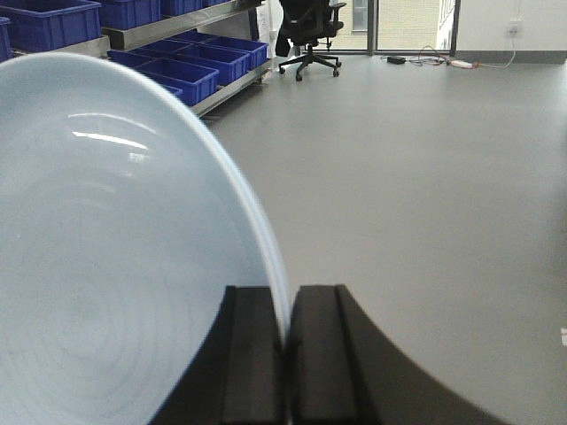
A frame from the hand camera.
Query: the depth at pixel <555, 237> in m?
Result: Roughly 1.69 meters.
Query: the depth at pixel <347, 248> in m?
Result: Roughly 1.74 meters.
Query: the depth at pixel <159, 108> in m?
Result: Roughly 0.14 meters.
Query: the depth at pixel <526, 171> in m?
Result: Roughly 2.16 meters.
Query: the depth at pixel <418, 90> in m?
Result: Roughly 3.50 meters.
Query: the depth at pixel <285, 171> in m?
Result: Roughly 2.40 meters.
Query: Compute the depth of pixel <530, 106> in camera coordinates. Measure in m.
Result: Roughly 2.94 meters.
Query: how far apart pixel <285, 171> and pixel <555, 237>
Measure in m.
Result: Roughly 1.29 meters.
